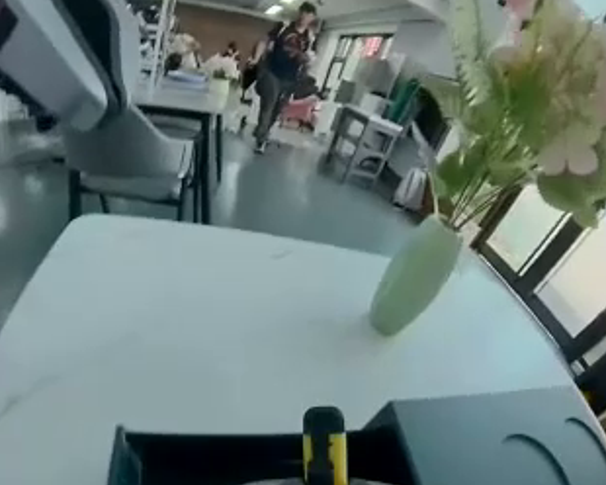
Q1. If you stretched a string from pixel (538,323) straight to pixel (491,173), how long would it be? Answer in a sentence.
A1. Measured point to point, pixel (538,323) and pixel (491,173) are 298.4 centimeters apart.

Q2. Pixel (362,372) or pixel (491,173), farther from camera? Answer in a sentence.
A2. Out of pixel (362,372) and pixel (491,173), the one further from the camera is pixel (362,372).

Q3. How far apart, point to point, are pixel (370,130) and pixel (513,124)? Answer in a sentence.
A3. The actual distance between pixel (370,130) and pixel (513,124) is close to 339.8 centimeters.

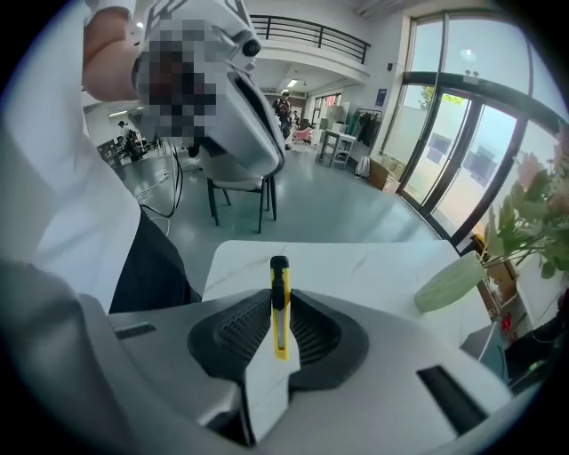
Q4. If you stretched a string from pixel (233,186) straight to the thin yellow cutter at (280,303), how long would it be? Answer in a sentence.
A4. Measured point to point, pixel (233,186) and the thin yellow cutter at (280,303) are 103.3 centimeters apart.

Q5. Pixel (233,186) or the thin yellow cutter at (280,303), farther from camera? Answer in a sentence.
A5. Out of pixel (233,186) and the thin yellow cutter at (280,303), the one further from the camera is pixel (233,186).

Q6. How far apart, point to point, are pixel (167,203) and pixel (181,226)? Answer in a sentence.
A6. The actual distance between pixel (167,203) and pixel (181,226) is close to 69.1 centimeters.

